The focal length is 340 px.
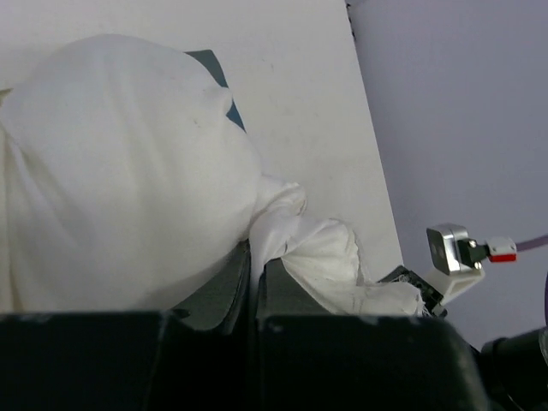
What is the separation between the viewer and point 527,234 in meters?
0.563

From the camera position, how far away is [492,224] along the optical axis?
0.596 metres

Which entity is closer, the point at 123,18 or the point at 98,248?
the point at 98,248

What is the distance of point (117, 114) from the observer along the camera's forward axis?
0.481 feet

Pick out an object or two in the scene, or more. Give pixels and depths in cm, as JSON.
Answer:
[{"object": "plump plain white pillow", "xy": [128, 163], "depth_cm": 14.3}]

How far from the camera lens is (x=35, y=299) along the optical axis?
0.131 meters

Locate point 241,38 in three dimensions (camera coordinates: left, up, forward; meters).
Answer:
(0.040, 0.227, 0.443)

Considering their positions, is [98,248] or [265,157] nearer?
[98,248]

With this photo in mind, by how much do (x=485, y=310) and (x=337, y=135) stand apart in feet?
1.446

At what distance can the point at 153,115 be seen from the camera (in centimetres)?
14.8

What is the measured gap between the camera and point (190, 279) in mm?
137

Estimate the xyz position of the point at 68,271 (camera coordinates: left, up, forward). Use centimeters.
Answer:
(8.1, -2.4, 13.2)

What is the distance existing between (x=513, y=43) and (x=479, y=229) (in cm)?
31.1

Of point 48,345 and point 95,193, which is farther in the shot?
point 95,193

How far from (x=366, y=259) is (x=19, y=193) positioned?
0.518m

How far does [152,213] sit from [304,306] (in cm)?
8.6

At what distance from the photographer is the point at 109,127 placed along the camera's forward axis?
14.5 centimetres

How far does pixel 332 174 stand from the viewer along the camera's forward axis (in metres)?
0.540
